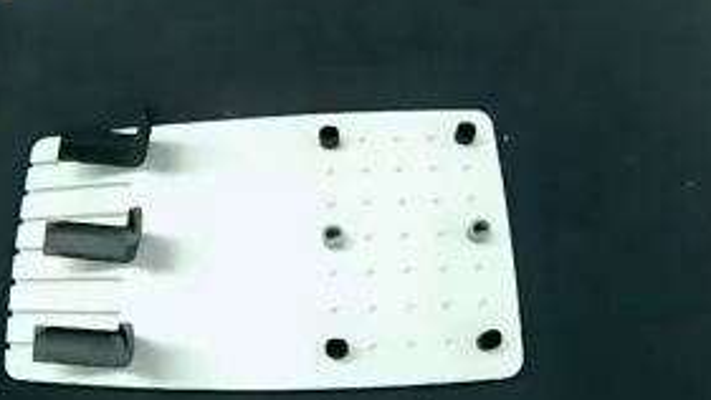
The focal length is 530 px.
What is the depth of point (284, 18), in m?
0.35
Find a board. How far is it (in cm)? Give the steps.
Location: (274, 251)
Edges: (256, 117), (265, 391)
Size in pixels = √((265 - 256)² + (391 - 117)²) = 274 px
Actual size ≈ 16.0 cm
Depth = focal length × actual size / size in pixels = 530 × 16.0 / 274 = 30.9 cm
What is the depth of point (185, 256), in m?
0.29
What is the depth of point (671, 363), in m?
0.26
